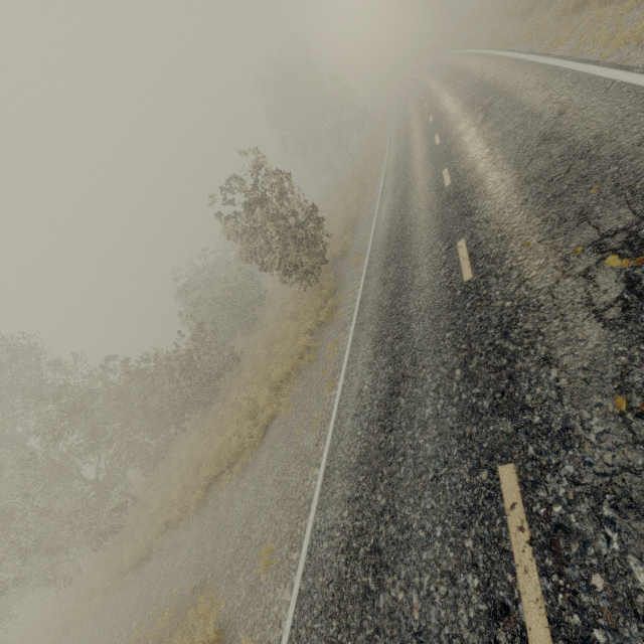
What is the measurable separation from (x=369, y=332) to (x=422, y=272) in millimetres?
1903

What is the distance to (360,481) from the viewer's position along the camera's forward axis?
5.10 m

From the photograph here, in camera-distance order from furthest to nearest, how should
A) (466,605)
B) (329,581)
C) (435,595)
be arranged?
1. (329,581)
2. (435,595)
3. (466,605)

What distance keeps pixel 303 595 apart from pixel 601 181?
757 cm

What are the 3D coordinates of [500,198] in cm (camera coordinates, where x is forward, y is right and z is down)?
(675, 375, -259)

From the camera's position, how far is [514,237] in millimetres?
5602

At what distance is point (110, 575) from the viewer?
14.6 m

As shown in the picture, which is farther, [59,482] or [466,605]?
[59,482]

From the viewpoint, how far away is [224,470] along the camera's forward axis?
452 inches

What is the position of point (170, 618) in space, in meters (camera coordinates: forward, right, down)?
(8.28, -3.89, 7.62)

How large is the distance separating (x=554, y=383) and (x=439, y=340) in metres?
2.13

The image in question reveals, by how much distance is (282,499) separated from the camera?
23.2 feet

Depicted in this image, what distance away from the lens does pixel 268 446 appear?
9.43m

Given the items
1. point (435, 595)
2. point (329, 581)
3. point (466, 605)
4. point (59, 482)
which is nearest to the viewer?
point (466, 605)

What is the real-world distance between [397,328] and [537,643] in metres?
5.07

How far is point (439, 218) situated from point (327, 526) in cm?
760

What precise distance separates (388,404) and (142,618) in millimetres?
10708

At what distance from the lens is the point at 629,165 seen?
4605mm

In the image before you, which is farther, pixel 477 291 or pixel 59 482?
pixel 59 482

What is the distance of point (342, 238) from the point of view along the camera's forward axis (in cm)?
1803

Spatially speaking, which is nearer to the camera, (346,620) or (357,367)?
(346,620)
